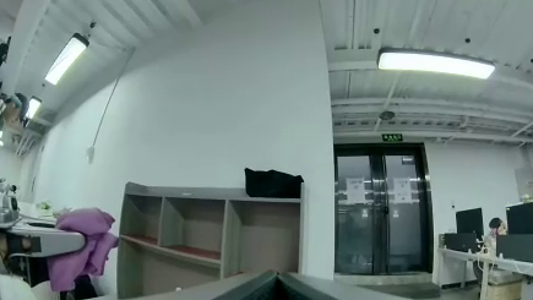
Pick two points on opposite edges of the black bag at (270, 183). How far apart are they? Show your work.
True size ~ 20.1 cm
Endpoints: (245, 182), (300, 186)
Size in the image = sqrt((300 - 245)**2 + (186 - 182)**2) = 55 px
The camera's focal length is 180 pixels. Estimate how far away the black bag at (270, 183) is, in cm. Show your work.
Depth = focal length * true size / size in the image = 180 * 20.1 / 55 = 65.8 cm
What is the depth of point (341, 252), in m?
3.00
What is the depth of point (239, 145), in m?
0.81
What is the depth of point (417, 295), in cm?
218.0
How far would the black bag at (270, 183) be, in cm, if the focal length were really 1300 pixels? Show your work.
Depth = focal length * true size / size in the image = 1300 * 20.1 / 55 = 475.1 cm
